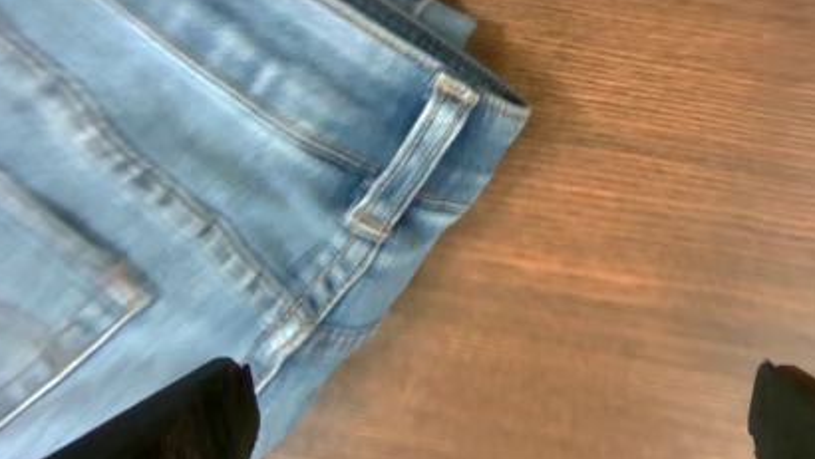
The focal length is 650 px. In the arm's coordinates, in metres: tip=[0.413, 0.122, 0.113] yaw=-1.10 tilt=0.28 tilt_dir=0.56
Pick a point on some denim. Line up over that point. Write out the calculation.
Denim: at (108, 153)
Going straight down, the gripper lands at: (514, 202)
Offset right in the image ≈ -0.128 m
Offset up in the image ≈ 0.018 m
Image right, in the arm's axes = (cos(yaw), sin(yaw)) = (cos(-1.10), sin(-1.10)) = (0.454, -0.891)
Image up, in the arm's axes = (-sin(yaw), cos(yaw)) = (0.891, 0.454)
Move = offset right × image right + offset up × image up = -0.128 × (0.454, -0.891) + 0.018 × (0.891, 0.454) = (-0.042, 0.122) m
New position = tip + move = (0.413, 0.122) + (-0.042, 0.122) = (0.371, 0.244) m
Distance to move = √((-0.042)² + 0.122²) = 0.129 m
Lined up before moving (within 0.02 m)? 0.129 ≥ 0.02, so no
